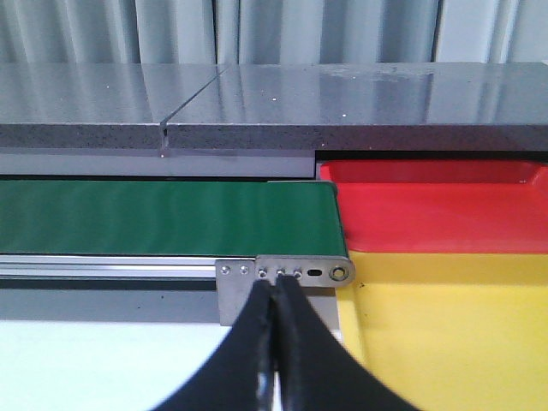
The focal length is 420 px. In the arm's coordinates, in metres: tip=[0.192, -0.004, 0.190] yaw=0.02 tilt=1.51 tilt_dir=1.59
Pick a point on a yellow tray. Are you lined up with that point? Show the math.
Yellow tray: pixel (448, 327)
Spot straight below the gripper: below the image
Error right in the image: about 0.134 m
Error up in the image: about 0.189 m
Image right, in the arm's axes = (cos(yaw), sin(yaw)) = (cos(0.02), sin(0.02)) = (1.000, 0.020)
Image up, in the arm's axes = (-sin(yaw), cos(yaw)) = (-0.020, 1.000)
Move = error right * image right + error up * image up = 0.134 * (1.000, 0.020) + 0.189 * (-0.020, 1.000) = (0.130, 0.192) m
New position = tip + move = (0.192, -0.004) + (0.130, 0.192) = (0.322, 0.188) m
Length of the move = sqrt(0.130^2 + 0.192^2) = 0.232 m
Lined up (within 0.02 m)? 0.232 >= 0.02, so no
